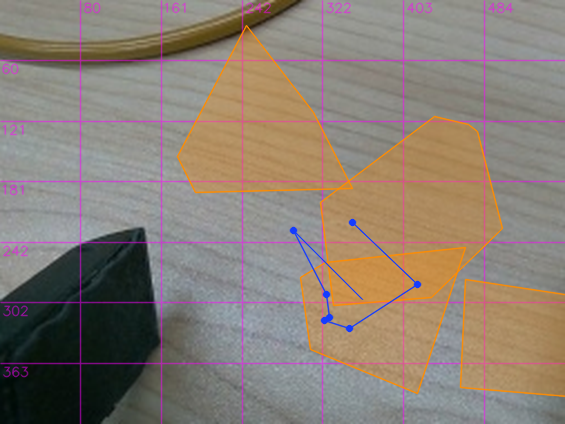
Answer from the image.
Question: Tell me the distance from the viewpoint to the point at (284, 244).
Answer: 11.8 cm

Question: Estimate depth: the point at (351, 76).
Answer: 13.3 cm

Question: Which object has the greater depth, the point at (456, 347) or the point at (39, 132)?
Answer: the point at (39, 132)

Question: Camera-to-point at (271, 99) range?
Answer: 13.4 cm

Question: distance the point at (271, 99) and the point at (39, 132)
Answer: 6.5 cm

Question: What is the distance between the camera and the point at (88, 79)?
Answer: 14.8 cm

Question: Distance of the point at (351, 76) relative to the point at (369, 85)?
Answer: 0.6 cm

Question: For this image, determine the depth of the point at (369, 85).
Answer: 13.1 cm

